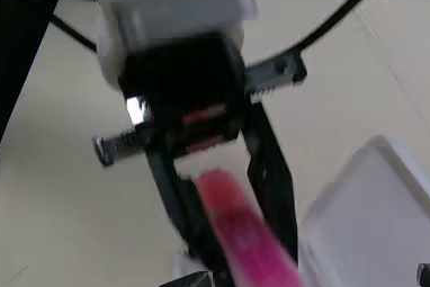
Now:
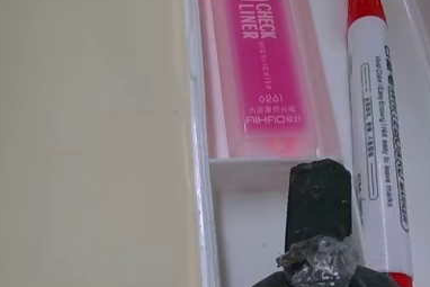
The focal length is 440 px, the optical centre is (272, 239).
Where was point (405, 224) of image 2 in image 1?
out of view
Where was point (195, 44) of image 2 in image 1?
out of view
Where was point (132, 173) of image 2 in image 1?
out of view
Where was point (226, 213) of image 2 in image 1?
out of view
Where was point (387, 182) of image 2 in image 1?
out of view
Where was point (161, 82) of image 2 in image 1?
out of view
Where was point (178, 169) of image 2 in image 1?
out of view
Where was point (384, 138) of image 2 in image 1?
out of view
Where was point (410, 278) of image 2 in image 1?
out of view
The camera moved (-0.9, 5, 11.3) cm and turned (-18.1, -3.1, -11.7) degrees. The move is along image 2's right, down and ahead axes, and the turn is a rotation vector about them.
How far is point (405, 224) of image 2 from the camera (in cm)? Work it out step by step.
Match in image 1: out of view, so can't triangulate
Depth by eye ≈ 12.0 cm
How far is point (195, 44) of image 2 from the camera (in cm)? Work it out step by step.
Match in image 1: out of view, so can't triangulate
Depth by eye ≈ 14.3 cm
